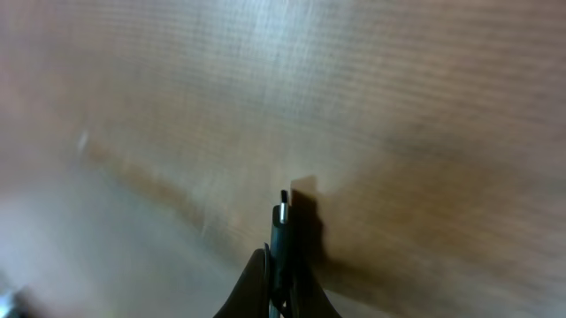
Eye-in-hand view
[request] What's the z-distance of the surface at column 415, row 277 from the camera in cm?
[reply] 7.8 centimeters
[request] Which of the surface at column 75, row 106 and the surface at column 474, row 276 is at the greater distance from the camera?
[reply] the surface at column 75, row 106
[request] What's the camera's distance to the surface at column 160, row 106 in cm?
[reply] 10.6 centimeters
